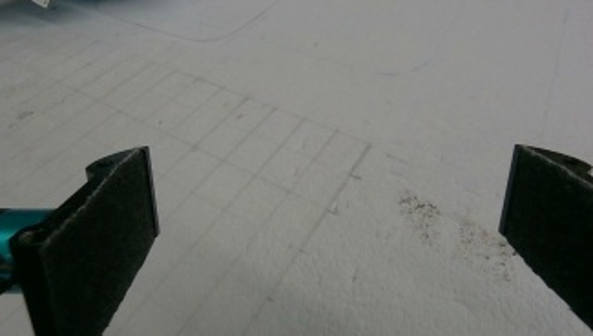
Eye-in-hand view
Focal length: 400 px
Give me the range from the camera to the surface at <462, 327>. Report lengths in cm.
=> 14.4
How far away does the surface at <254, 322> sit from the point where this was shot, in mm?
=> 146
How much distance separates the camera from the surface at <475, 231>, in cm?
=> 17.0
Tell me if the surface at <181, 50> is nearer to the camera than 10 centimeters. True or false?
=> False.
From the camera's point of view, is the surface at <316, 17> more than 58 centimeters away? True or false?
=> False.
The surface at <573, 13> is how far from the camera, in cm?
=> 29.7
